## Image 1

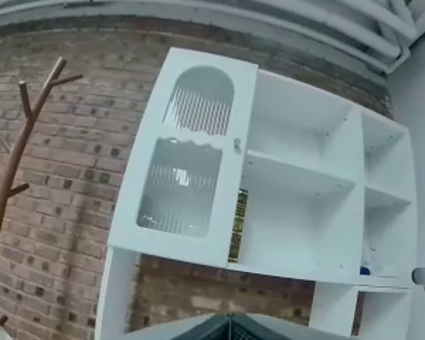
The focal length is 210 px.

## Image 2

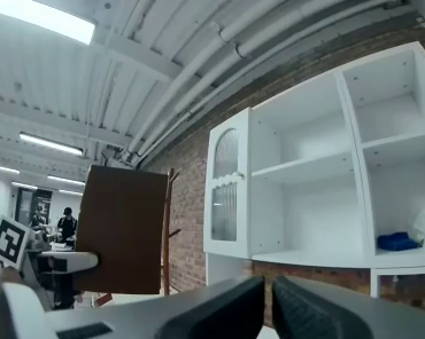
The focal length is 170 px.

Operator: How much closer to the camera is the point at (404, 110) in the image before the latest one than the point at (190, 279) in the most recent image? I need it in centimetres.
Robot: 31.9 cm
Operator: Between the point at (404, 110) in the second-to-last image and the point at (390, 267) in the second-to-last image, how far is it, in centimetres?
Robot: 108.9 cm
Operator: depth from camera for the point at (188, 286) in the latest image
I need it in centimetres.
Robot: 144.3 cm
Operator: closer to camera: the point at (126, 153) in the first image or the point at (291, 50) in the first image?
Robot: the point at (126, 153) in the first image
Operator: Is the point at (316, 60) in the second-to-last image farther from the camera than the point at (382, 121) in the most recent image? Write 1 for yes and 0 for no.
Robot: 1
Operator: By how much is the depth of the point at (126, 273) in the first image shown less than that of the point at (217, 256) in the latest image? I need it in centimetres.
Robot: 20.7 cm
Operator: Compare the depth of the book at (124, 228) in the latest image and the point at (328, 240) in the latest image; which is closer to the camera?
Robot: the book at (124, 228) in the latest image
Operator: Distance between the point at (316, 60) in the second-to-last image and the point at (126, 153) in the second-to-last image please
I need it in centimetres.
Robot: 124.0 cm
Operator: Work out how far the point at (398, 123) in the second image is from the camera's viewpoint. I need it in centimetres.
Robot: 41.9 cm
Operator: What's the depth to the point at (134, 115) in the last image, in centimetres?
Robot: 263.8 cm
